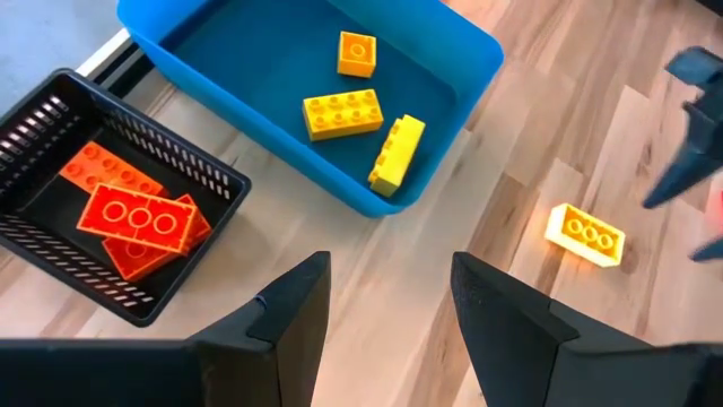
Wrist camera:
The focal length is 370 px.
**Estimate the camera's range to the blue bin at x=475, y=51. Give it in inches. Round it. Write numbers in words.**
thirteen inches

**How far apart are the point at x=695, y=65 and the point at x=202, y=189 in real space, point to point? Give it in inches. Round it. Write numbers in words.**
fourteen inches

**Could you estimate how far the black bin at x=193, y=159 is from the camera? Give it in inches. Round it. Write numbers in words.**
ten inches

